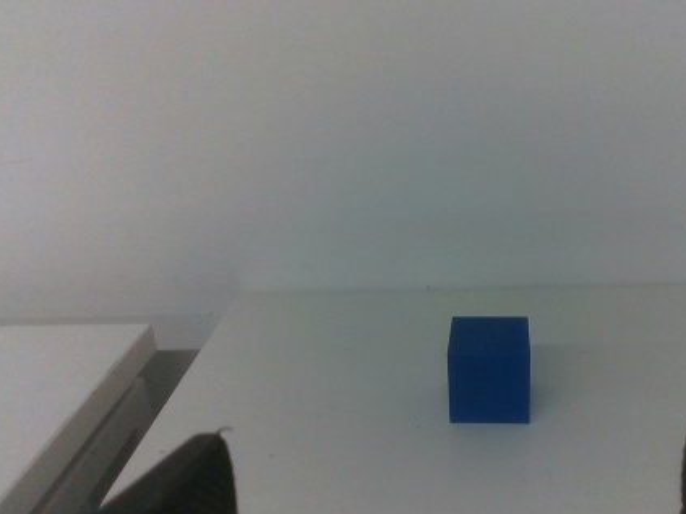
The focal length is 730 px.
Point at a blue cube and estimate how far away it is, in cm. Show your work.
Position in the image: (490, 368)
Edge pixels: (488, 316), (488, 422)
Apparent span = 422 - 316 = 106 px
Actual span ≈ 6.7 cm
Distance from the camera = focal length · actual span / apparent span = 730 · 6.7 / 106 = 46.1 cm
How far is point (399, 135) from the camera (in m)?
0.58
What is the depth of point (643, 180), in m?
0.59
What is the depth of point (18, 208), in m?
0.62
